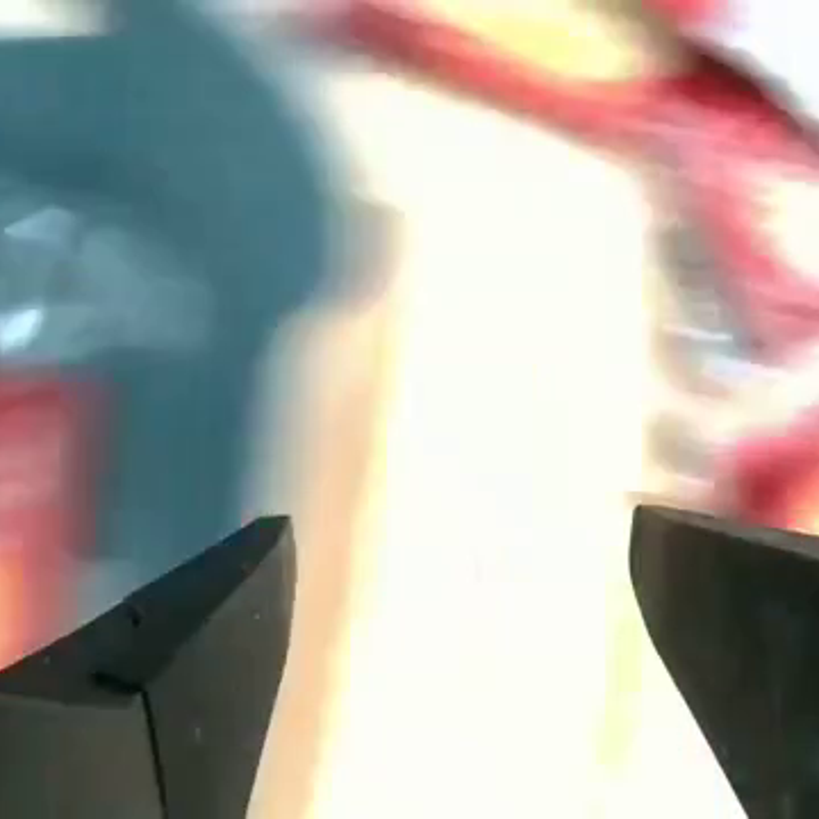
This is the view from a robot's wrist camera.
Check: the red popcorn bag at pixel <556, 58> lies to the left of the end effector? no
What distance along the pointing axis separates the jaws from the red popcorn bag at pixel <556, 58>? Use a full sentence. Only counting the approach direction, the red popcorn bag at pixel <556, 58> is forward of the fingertip plane by 21.7 centimeters.
